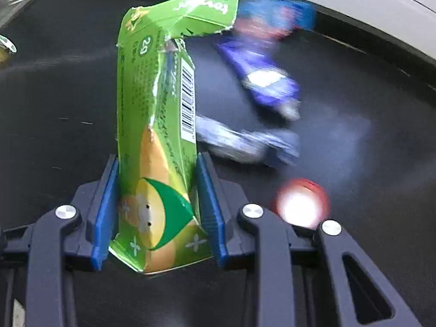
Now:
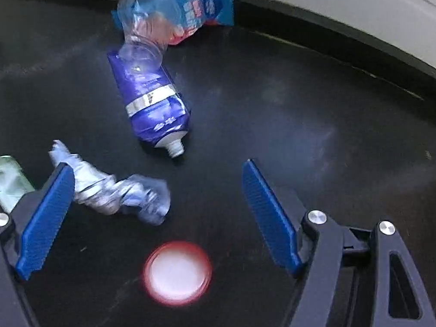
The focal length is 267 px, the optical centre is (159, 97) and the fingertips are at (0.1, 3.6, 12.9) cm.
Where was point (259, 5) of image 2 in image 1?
[332, 16]
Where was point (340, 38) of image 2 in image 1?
[388, 45]
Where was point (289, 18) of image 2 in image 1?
[353, 28]
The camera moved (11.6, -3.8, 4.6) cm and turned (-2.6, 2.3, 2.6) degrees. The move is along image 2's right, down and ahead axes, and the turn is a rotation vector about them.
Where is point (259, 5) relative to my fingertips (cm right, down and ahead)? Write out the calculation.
In image 1: (332, 16)
Lens distortion: too large to triangulate
Estimated depth: about 26.2 cm
Right of the camera: about 10.9 cm
Down from the camera: about -10.0 cm
From the fingertips = (right, down, depth) - fingertips = (10.9, -10.0, 26.2) - (0.1, 3.6, 12.9) = (10.8, -13.6, 13.3) cm
Would the fingertips close on that exact spot? no
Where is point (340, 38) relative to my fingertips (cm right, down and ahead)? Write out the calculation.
In image 1: (388, 45)
Lens distortion: too large to triangulate
Estimated depth: about 23.2 cm
Right of the camera: about 19.4 cm
Down from the camera: about -6.3 cm
From the fingertips = (right, down, depth) - fingertips = (19.4, -6.3, 23.2) - (0.1, 3.6, 12.9) = (19.3, -9.9, 10.3) cm
Would the fingertips close on that exact spot? no
